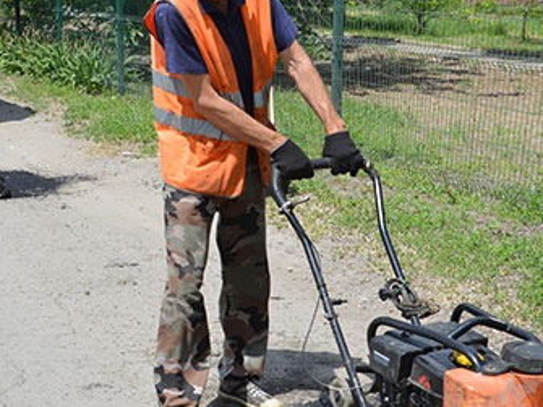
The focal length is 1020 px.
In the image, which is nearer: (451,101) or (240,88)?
(240,88)

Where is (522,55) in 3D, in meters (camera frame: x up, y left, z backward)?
(0.94, -1.59, -6.62)

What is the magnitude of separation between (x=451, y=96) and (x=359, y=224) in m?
1.20

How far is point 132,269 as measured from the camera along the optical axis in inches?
239

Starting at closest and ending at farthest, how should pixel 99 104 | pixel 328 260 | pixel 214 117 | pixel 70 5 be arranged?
pixel 214 117
pixel 328 260
pixel 99 104
pixel 70 5

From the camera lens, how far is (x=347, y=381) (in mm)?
3692

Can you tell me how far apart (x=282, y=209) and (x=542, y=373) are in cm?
117

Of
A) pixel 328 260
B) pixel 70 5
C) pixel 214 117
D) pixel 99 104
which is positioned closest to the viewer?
pixel 214 117

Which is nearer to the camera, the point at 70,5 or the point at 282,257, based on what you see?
the point at 282,257

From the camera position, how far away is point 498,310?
17.4 feet

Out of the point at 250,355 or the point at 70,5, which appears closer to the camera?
the point at 250,355

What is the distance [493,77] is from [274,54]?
124 inches

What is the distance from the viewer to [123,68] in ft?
40.9

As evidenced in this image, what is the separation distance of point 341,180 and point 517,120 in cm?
162

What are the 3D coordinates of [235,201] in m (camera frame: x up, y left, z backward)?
(0.01, 0.14, -4.03)

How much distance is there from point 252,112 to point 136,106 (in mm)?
7566

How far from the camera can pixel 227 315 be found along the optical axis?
166 inches

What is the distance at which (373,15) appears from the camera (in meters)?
7.71

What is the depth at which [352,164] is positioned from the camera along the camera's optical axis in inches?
146

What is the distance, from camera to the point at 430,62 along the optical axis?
7323 mm

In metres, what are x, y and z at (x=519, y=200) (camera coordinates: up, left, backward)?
(0.02, -1.62, -6.83)

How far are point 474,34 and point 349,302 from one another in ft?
7.40

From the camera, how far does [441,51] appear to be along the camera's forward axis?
23.6 feet
